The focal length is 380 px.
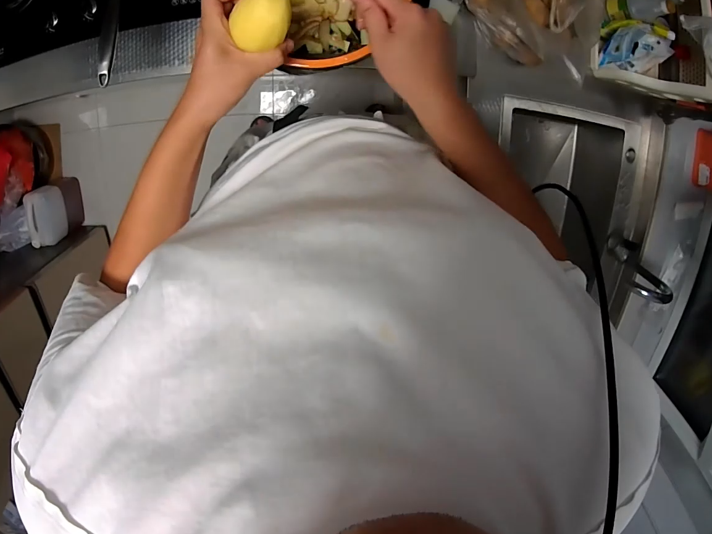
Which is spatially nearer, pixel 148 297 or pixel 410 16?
pixel 148 297

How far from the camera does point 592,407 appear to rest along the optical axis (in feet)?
0.640

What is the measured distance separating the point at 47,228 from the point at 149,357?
1.444 m

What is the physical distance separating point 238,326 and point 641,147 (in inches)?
40.60

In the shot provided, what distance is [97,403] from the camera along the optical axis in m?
0.179

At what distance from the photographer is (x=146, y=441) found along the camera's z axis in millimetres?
170

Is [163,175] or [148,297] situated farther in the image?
[163,175]

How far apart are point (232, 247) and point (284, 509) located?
0.176 metres

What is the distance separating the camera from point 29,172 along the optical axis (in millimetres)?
1087

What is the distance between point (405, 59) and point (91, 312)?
1.238ft

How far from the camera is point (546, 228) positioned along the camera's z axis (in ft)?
1.317

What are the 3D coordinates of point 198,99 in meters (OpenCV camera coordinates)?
(-0.147, -0.161, 0.317)

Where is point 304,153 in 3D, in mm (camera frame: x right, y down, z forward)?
(-50, -113, 367)

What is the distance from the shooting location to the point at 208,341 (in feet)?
0.706

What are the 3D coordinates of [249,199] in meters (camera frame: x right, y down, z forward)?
(-0.091, -0.058, 0.317)

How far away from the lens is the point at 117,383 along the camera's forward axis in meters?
0.190

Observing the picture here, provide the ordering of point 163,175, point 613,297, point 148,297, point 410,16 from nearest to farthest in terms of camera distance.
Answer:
point 148,297 < point 410,16 < point 163,175 < point 613,297

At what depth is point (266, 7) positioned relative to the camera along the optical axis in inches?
10.79

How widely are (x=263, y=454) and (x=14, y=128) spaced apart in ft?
5.517

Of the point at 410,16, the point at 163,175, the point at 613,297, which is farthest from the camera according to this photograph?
the point at 613,297

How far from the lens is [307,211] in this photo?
0.956 ft

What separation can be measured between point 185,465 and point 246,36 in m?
0.340
